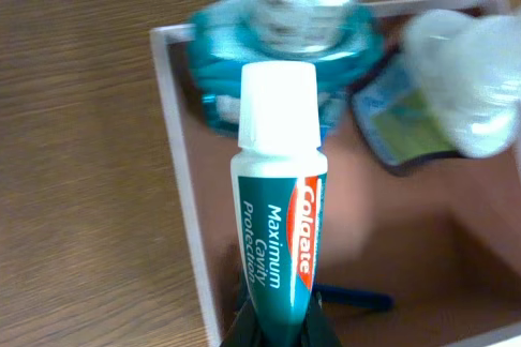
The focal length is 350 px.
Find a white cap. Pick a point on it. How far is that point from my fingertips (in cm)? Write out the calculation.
Where the fingertips would meet: at (281, 316), depth ~ 9.5 cm
White cap: at (278, 119), depth ~ 7.1 cm
Ahead = object depth - fingertip depth = 7.1 - 9.5 = -2.4 cm
Right of the fingertips ~ 0.0 cm
Down from the fingertips ~ -4.9 cm
Total distance = sqrt(ahead**2 + right**2 + down**2) = sqrt((-2.4)**2 + 0.0**2 + (-4.9)**2) = 5.5 cm
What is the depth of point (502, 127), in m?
0.177
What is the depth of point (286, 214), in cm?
7.2
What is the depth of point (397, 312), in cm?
26.2
